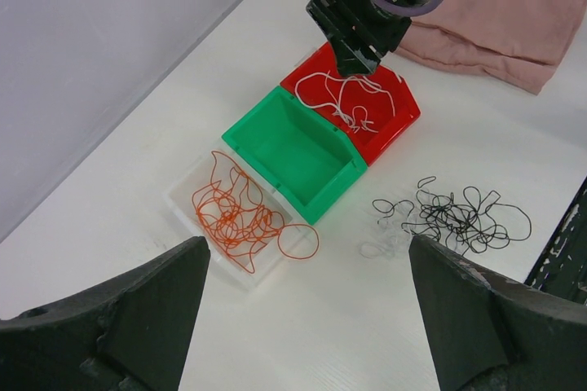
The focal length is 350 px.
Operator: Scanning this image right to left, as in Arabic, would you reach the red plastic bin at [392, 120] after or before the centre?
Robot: before
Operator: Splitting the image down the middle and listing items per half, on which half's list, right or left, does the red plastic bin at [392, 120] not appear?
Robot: left
